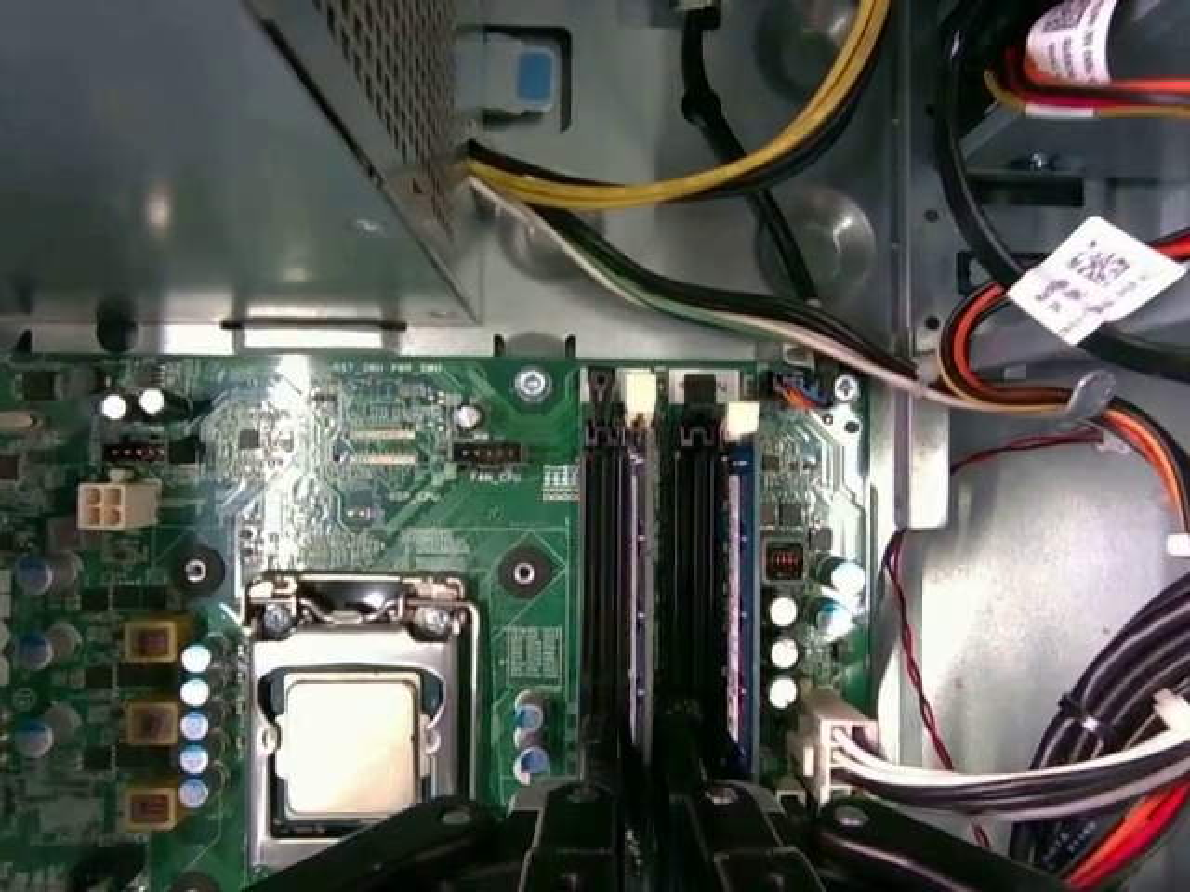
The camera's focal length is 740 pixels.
In this photo, which way must the motherboard near (307, 586) travel vertically to reach the processor socket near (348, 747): up or down?
Answer:
Down.
In this gripper camera view, is the processor socket narrow enough to fit between fingers that open to 17 mm? Write 1 for yes and 0 for no.
Answer:
0
